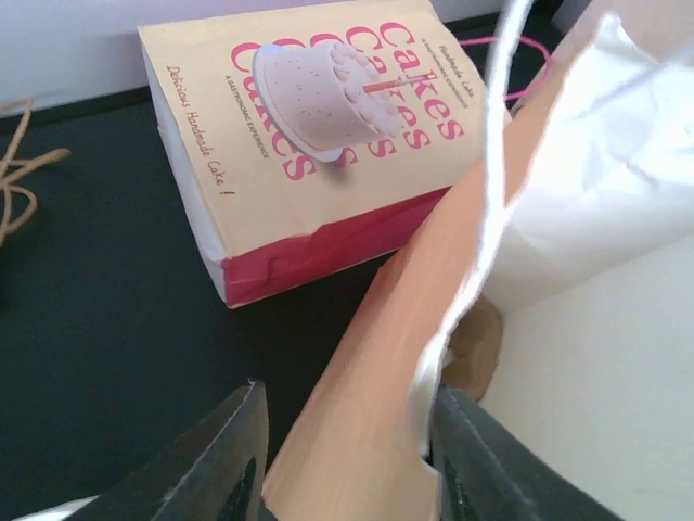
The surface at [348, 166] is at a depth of 31.3 cm.
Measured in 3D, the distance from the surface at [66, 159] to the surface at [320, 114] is 24.8 cm.
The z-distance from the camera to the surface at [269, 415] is 33.4 cm.
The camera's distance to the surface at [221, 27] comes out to 34.3 cm.
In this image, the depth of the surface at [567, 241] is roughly 26.0 cm.
